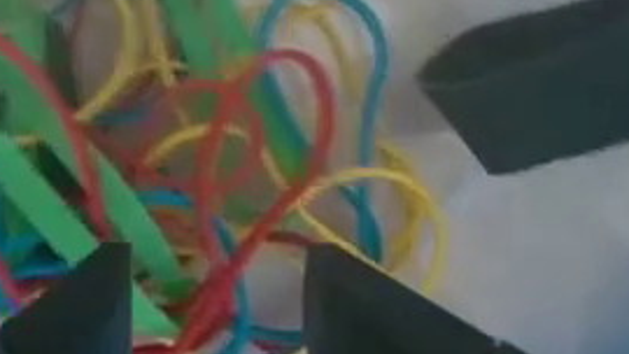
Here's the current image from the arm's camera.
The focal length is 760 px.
Q: Along the viewing direction, how far away is pixel (234, 215)?
A: 15.8 cm
Q: Depth difference? pixel (425, 271) vs. pixel (366, 331).
A: 9.9 cm
Q: Pixel (101, 234) — depth?
A: 13.5 cm
Q: Distance of pixel (534, 278) relative to pixel (366, 331)?
A: 11.5 cm
